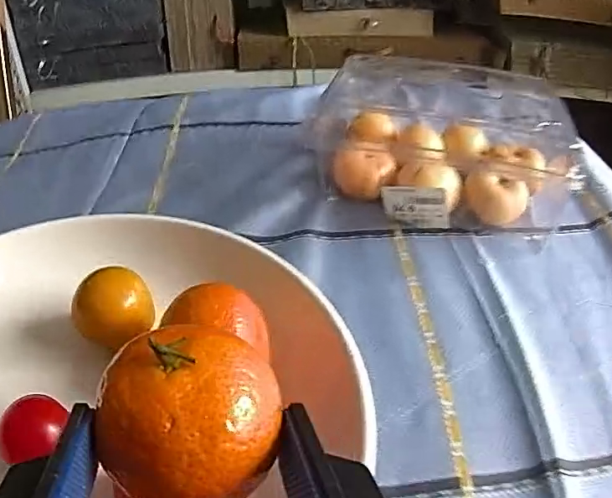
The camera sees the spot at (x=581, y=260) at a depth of 29.2 centimetres.
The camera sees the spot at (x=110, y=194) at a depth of 35.2 centimetres.
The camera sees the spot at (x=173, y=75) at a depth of 119.8 centimetres.
